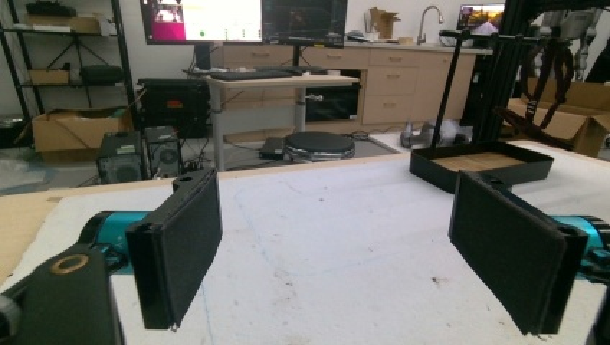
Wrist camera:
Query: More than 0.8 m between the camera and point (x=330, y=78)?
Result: yep
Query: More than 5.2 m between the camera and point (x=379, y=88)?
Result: nope
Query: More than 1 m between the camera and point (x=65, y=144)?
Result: yep
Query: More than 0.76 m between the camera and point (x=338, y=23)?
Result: yep
